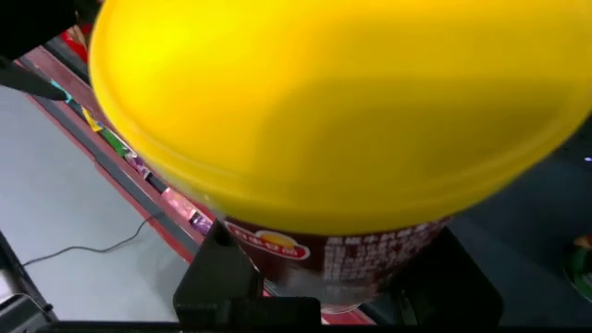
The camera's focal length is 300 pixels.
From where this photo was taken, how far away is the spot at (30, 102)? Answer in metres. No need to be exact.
roughly 1.59 metres
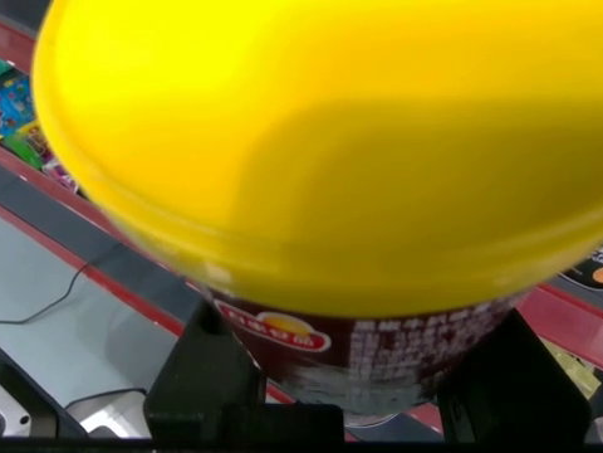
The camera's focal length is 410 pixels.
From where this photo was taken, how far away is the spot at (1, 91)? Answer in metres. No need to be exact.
roughly 0.91 metres
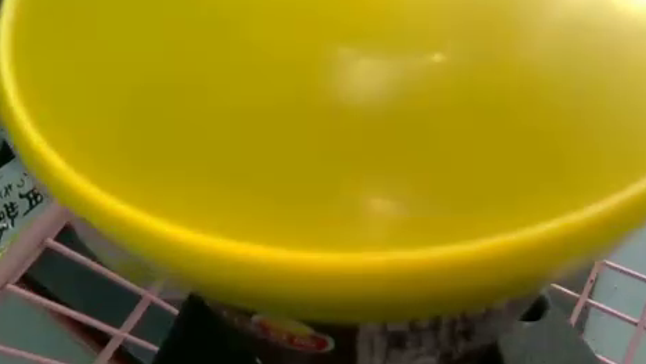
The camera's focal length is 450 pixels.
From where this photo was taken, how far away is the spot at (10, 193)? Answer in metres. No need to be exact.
roughly 0.46 metres
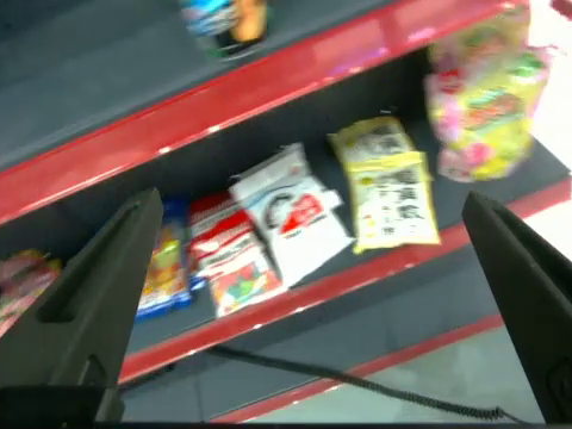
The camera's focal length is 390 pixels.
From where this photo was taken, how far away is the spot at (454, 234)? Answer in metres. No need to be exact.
roughly 0.65 metres
